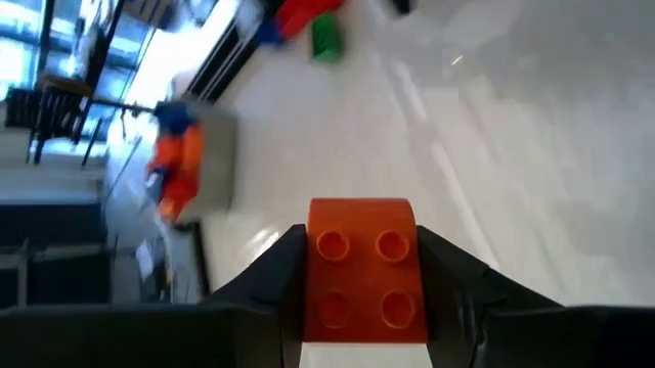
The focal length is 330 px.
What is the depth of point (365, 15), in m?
0.354
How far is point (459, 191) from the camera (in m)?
0.275
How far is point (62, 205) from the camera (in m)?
3.451
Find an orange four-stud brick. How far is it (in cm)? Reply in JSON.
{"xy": [364, 271], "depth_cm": 8.4}
